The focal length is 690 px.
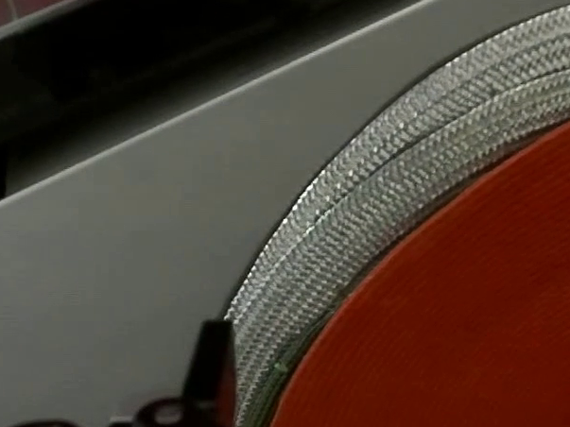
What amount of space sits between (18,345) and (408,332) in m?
0.151

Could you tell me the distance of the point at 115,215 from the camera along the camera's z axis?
236mm

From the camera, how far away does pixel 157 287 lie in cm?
25.6

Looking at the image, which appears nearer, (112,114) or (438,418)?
(112,114)

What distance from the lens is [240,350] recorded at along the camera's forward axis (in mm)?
270

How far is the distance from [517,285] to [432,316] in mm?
38

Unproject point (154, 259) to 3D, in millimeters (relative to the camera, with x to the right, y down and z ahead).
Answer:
(-47, 17, 249)

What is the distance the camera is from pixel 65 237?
235 mm

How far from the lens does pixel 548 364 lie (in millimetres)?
318

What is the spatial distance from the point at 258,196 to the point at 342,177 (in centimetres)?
3.1

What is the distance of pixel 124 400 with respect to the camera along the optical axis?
28.1cm

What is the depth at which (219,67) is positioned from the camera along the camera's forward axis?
22.9 cm

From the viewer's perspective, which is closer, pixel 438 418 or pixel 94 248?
pixel 94 248

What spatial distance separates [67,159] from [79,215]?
0.064ft

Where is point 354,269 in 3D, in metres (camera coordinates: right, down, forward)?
(0.026, 0.021, 0.260)

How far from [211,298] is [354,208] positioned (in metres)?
0.065

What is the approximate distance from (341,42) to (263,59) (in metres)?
0.026

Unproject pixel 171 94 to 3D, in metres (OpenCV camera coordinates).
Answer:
(-0.037, -0.039, 0.230)

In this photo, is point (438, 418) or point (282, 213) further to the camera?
point (438, 418)

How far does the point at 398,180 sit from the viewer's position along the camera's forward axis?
249mm

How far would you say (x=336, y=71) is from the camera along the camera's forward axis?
0.764ft
